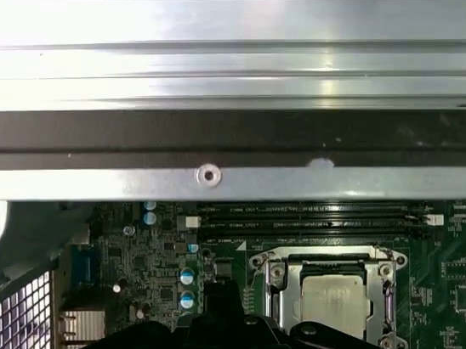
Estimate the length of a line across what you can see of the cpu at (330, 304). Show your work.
Physical size ≈ 4.3 cm
Endpoints: (300, 303), (368, 307)
Size in pixels = √((368 − 300)² + (307 − 303)²) = 68 px
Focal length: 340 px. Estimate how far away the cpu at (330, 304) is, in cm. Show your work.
Distance from the camera = focal length × physical size ÷ size in pixels = 340 × 4.3 ÷ 68 = 21.5 cm
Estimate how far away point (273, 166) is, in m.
0.069
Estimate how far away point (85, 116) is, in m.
0.068
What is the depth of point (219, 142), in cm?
6.8
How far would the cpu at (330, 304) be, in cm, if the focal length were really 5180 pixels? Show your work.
Distance from the camera = focal length × physical size ÷ size in pixels = 5180 × 4.3 ÷ 68 = 327.6 cm
